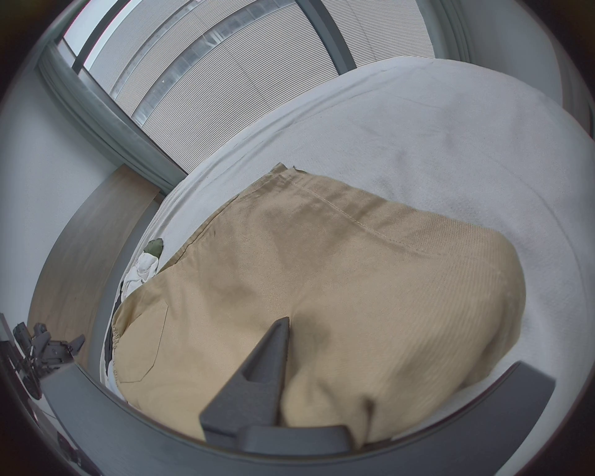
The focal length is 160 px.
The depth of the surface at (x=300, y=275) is 0.12 meters.
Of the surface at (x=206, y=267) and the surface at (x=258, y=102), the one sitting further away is the surface at (x=258, y=102).
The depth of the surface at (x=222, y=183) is 0.34 meters.
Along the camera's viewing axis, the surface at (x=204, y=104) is 0.76 meters out.
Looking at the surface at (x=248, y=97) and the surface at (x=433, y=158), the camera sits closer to the surface at (x=433, y=158).
